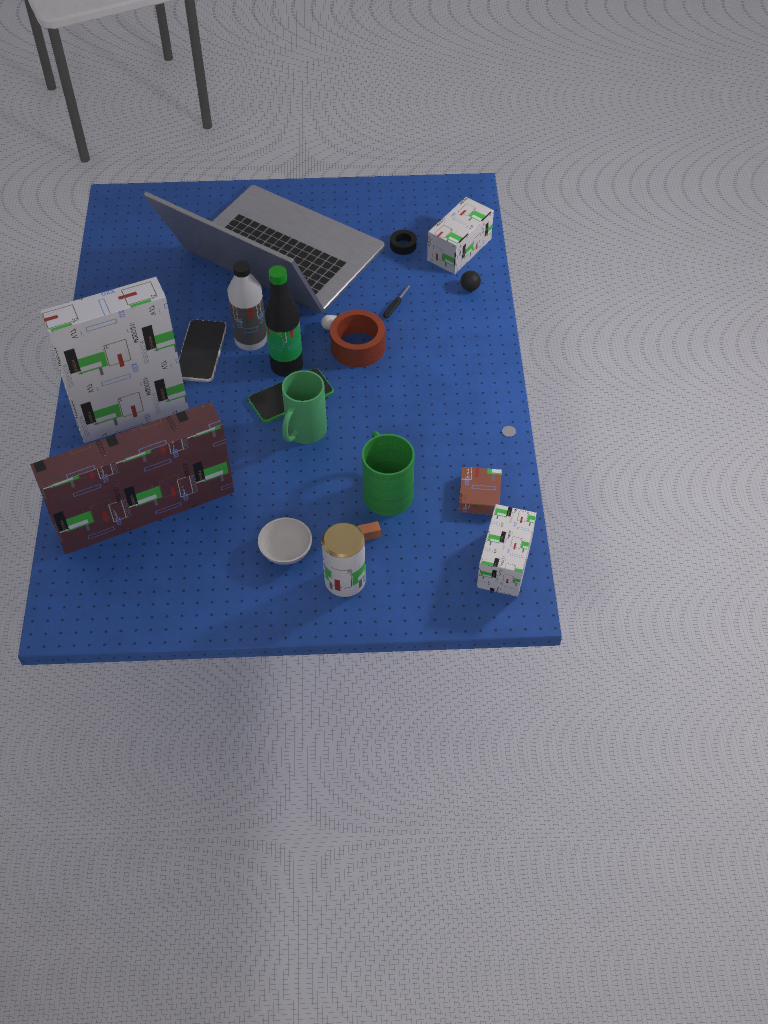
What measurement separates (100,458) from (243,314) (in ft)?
1.473

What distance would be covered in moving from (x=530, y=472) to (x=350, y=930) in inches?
36.21

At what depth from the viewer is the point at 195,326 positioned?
2287 mm

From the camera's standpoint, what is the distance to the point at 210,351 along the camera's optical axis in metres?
2.249

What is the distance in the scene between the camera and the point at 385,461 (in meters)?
2.051

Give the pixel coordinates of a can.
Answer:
[344, 559]

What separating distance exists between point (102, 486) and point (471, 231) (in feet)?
2.961

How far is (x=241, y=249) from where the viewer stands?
2.208 metres

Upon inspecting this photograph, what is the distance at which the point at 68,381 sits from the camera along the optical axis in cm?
200.4

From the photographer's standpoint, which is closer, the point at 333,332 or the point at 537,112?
the point at 333,332

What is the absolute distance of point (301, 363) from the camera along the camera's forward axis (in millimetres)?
2223

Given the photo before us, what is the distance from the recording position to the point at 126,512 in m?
1.982

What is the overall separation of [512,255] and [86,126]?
1.375 meters

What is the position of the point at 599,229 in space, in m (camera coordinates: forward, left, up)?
(3.388, -0.602, 0.789)

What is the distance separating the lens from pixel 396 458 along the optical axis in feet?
6.695

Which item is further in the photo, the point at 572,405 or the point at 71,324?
the point at 572,405

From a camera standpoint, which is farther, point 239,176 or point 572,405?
point 239,176

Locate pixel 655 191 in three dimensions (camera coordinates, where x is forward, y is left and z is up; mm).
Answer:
(3482, -779, 920)
